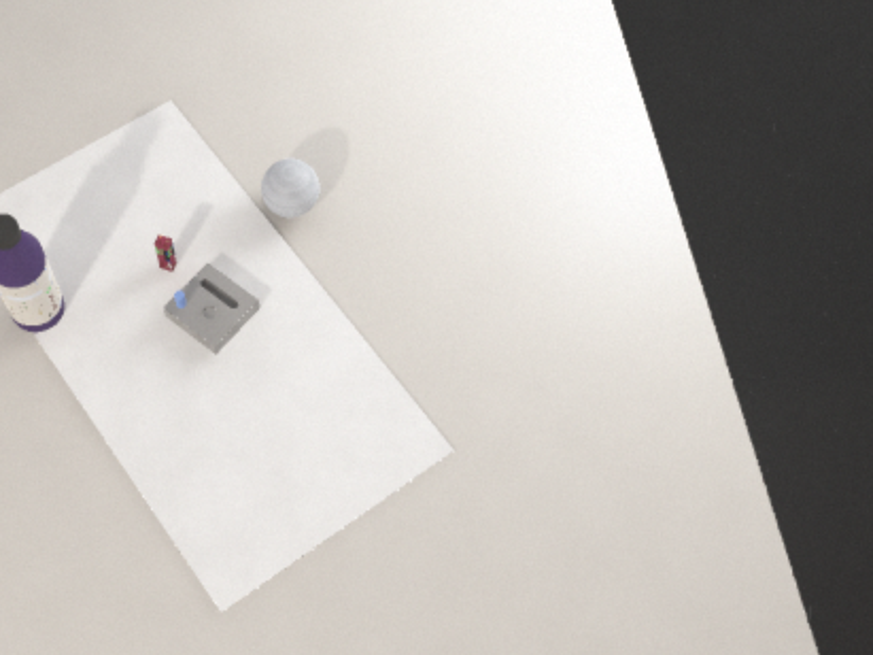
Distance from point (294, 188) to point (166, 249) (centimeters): 14 cm
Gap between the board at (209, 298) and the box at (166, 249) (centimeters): 3 cm
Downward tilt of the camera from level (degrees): 63°
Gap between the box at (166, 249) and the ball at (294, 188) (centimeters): 11 cm
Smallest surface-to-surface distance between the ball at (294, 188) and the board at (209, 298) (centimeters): 9 cm
